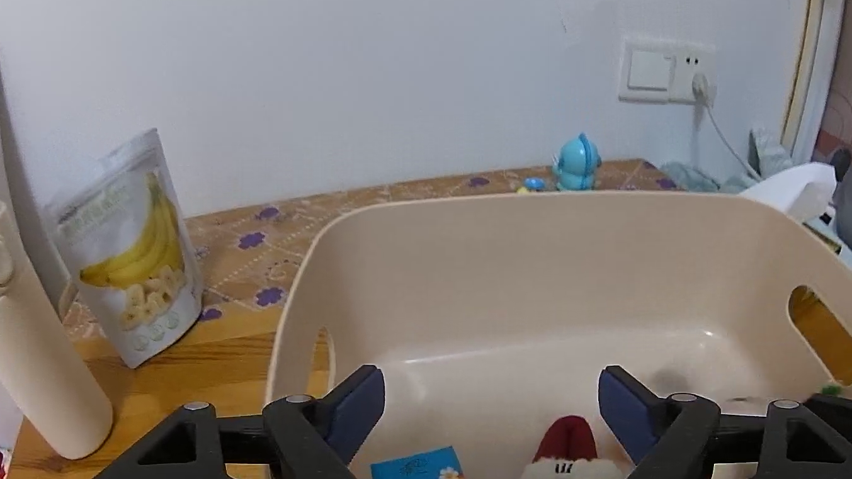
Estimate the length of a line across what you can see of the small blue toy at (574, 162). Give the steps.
Physical span: about 5.1 cm
Opposite edges: (555, 162), (600, 162)
Apparent span = 600 - 555 = 45 px
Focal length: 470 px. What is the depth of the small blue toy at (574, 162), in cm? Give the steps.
Depth = focal length * physical span / apparent span = 470 * 5.1 / 45 = 53.3 cm
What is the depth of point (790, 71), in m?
0.663
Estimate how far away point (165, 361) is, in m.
0.299
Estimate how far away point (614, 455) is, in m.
0.256
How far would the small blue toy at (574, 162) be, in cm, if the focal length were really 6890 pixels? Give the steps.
Depth = focal length * physical span / apparent span = 6890 * 5.1 / 45 = 780.9 cm
